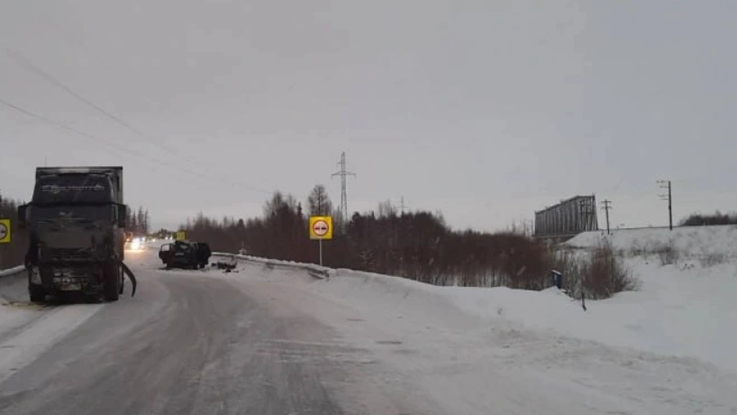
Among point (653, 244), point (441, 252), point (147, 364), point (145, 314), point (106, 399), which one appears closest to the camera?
point (106, 399)

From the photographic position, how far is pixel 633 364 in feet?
29.8

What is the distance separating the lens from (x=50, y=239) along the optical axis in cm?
1876

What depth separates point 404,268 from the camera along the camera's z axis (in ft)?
95.7

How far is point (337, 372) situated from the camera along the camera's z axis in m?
9.12

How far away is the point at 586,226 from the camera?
83.4 meters

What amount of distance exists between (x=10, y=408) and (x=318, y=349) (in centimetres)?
527

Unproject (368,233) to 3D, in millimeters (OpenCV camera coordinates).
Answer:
(-105, 1848, 48883)

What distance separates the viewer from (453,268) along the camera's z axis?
27932 mm

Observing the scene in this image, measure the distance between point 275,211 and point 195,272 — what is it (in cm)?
2389

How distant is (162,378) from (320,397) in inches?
89.2

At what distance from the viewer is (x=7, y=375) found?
8.47 metres

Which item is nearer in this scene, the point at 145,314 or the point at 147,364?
the point at 147,364

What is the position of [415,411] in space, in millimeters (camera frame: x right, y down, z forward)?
(464, 2068, 7009)

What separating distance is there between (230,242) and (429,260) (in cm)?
5131

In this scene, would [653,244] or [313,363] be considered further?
[653,244]

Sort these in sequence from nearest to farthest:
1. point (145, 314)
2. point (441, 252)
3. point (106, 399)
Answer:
point (106, 399) < point (145, 314) < point (441, 252)

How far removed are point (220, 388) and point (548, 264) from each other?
766 inches

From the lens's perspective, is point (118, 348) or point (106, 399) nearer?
point (106, 399)

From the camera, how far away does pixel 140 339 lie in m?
12.1

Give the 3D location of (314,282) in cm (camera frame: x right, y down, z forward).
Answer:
(-232, 323, 2903)

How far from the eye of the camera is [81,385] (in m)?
7.93

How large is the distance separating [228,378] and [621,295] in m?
15.6
